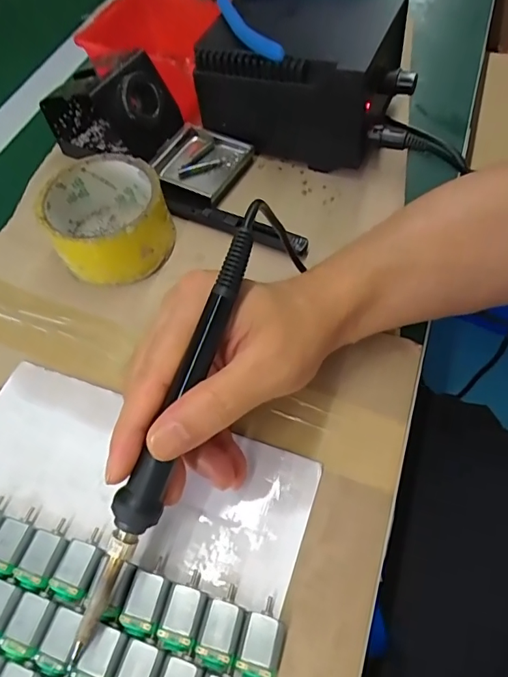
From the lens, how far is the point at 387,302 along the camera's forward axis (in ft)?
0.87

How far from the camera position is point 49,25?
0.66m

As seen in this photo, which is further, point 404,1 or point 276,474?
point 404,1

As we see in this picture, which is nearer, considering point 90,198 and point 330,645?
point 330,645

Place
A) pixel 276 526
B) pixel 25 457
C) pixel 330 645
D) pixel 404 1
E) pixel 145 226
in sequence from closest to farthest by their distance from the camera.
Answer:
1. pixel 330 645
2. pixel 276 526
3. pixel 25 457
4. pixel 145 226
5. pixel 404 1

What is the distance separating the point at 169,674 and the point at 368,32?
465 mm

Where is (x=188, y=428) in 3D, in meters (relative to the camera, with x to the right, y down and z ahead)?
(-0.027, 0.038, 0.197)

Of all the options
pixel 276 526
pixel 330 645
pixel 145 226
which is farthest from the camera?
pixel 145 226

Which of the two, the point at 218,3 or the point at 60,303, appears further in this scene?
the point at 218,3

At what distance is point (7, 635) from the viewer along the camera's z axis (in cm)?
22.2

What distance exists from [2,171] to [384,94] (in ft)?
1.21

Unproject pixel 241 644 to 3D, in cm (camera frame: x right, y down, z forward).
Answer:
(-0.6, 14.1, 21.7)

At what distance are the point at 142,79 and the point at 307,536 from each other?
34.5cm

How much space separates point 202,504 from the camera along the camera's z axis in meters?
0.26

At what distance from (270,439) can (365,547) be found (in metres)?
0.08

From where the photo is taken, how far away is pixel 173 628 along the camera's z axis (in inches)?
8.69

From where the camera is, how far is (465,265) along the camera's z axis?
0.27 metres

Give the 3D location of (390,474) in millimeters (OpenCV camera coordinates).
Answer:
(77, 77, 267)

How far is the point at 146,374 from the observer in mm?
214

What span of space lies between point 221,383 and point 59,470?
5.47 inches

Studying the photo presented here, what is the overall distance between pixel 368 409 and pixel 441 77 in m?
0.55

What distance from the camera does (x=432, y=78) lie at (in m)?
0.63

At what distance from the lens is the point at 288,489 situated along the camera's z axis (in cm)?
26.3
